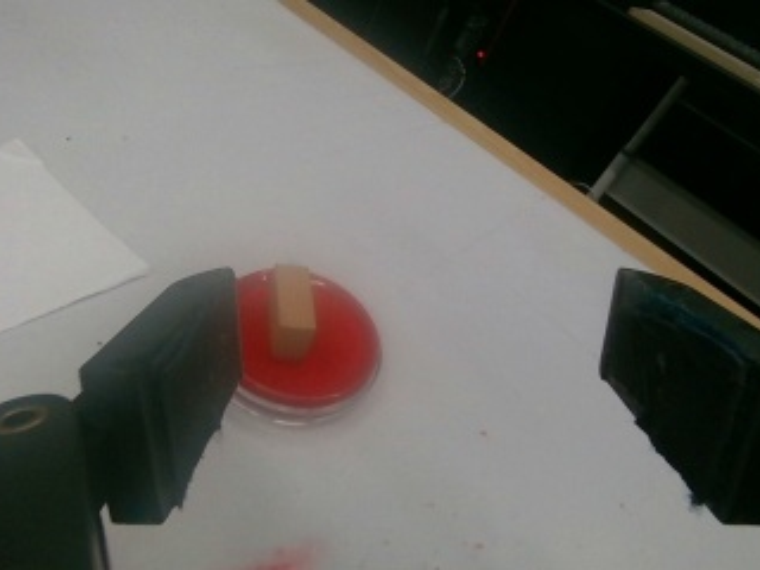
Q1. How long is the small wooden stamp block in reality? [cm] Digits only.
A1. 3.9

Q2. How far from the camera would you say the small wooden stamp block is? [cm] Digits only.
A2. 20.3

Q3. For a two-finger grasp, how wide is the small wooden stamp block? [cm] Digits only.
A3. 1.7

